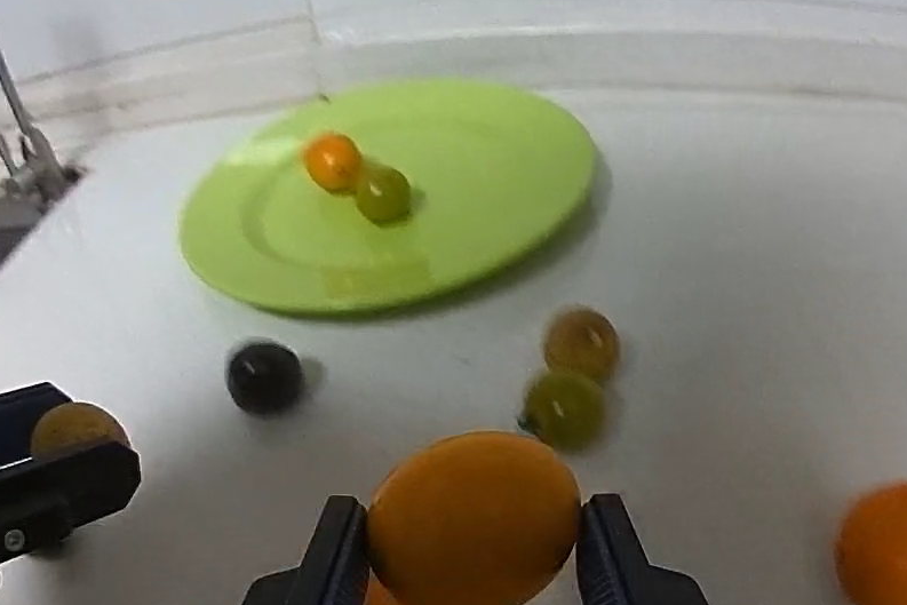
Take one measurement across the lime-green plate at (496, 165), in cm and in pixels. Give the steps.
True size ≈ 21.6 cm
Opposite edges: (184, 256), (589, 135)
Size in pixels = √((589 − 184)² + (256 − 135)²) = 423 px
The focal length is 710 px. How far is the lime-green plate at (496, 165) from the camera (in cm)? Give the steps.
Depth = focal length × true size ÷ size in pixels = 710 × 21.6 ÷ 423 = 36.3 cm
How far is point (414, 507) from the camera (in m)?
0.11
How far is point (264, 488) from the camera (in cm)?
24.1
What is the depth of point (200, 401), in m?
0.28
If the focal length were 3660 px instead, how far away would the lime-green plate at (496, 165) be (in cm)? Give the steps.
Depth = focal length × true size ÷ size in pixels = 3660 × 21.6 ÷ 423 = 186.9 cm
